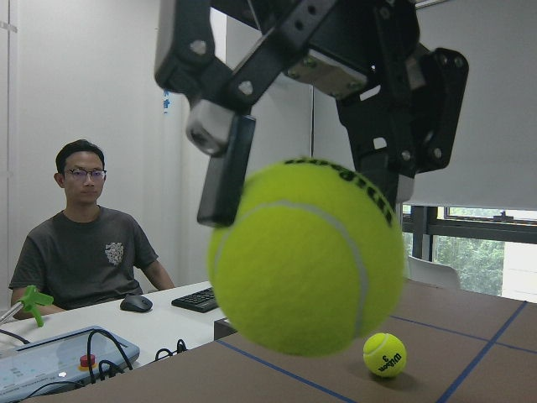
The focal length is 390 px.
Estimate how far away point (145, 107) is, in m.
2.553
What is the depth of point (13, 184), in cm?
188.8
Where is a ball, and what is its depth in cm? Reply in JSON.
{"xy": [306, 264], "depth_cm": 11.4}
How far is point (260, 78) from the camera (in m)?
0.135
